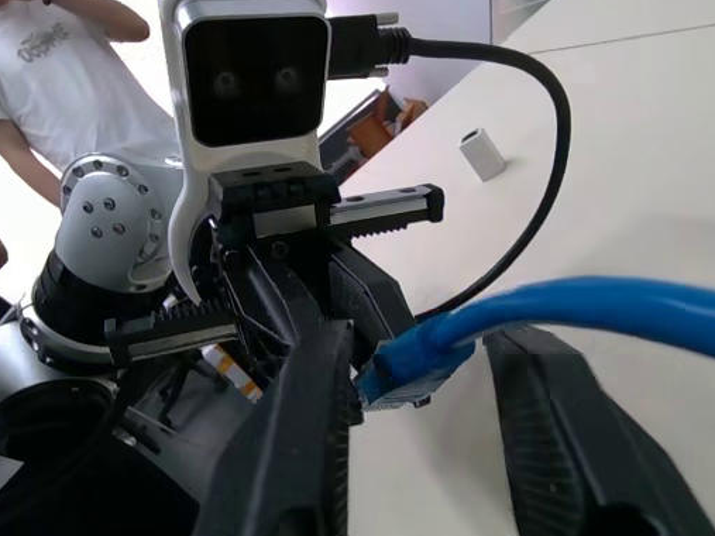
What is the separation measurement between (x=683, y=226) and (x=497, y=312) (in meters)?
0.223

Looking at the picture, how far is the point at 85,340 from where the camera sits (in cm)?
29.0

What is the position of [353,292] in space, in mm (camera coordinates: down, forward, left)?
(7, 145, 1)

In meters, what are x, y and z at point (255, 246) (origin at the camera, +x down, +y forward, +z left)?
(-0.006, 0.163, 0.029)

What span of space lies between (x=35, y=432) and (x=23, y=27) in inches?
47.57

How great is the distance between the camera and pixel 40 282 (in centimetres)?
28.4

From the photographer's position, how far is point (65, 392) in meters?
0.298

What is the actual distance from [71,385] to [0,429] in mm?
39

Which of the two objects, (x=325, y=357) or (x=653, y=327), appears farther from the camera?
(x=325, y=357)

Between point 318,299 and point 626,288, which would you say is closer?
point 626,288

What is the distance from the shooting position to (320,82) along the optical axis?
0.167m

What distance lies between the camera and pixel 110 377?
12.53 inches

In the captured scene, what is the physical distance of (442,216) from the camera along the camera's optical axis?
19.4cm

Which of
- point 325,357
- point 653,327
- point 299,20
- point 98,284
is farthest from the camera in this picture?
point 98,284

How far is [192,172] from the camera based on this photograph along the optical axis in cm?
17.6

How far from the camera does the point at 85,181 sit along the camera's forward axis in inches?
9.61

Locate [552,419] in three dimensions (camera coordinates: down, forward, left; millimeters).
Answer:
(19, 67, -24)

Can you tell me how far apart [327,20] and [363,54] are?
21 millimetres

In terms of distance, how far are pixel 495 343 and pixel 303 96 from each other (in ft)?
0.362

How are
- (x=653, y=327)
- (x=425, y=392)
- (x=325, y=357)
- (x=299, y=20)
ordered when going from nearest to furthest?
1. (x=653, y=327)
2. (x=325, y=357)
3. (x=425, y=392)
4. (x=299, y=20)

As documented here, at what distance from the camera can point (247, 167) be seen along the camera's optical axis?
0.590 feet

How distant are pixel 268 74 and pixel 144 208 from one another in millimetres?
116
